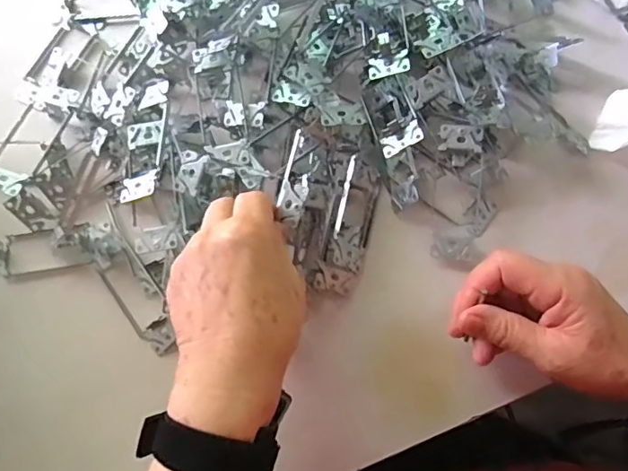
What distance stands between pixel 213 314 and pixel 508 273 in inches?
7.24

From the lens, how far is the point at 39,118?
0.467 meters

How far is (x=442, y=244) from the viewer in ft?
1.276

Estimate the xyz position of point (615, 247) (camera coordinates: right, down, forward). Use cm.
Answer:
(23.9, 0.9, 38.4)

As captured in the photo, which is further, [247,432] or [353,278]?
[353,278]

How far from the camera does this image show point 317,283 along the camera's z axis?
0.384 meters

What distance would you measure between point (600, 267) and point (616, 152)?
9.5 cm

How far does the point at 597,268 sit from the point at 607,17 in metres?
0.230

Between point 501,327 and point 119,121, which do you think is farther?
point 119,121

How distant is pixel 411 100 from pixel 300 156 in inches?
3.96

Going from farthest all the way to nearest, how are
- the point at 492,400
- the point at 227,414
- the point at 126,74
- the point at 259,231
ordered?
the point at 126,74 → the point at 492,400 → the point at 259,231 → the point at 227,414

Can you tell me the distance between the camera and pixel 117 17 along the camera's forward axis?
0.496m

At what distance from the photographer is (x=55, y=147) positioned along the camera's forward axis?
44.4 centimetres

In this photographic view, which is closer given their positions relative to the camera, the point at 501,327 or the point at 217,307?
the point at 217,307

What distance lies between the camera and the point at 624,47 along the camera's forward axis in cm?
42.3

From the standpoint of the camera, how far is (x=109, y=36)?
488 mm

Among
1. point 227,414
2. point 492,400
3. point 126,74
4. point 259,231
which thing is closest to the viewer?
point 227,414

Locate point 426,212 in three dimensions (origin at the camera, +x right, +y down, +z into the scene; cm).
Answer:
(9.2, -1.9, 40.1)

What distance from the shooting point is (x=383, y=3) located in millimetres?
410

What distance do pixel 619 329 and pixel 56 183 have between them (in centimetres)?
43.6

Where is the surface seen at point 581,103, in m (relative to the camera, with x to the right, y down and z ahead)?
(0.226, -0.111, 0.407)

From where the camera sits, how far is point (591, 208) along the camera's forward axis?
0.390 m
